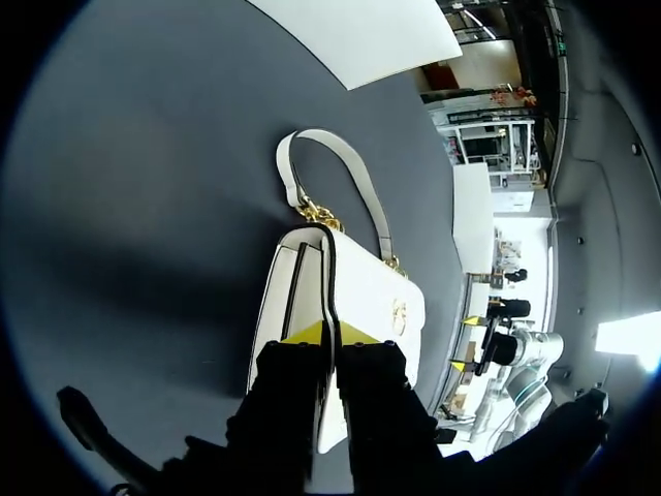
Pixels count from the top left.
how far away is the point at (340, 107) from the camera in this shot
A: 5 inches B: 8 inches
B
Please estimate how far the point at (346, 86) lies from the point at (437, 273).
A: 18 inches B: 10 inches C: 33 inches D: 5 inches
A
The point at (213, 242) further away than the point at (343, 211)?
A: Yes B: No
B
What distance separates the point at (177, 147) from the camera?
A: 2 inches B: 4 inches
B
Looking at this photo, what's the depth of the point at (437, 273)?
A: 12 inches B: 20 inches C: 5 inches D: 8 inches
B
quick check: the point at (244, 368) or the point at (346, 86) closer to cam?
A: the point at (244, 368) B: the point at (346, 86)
A
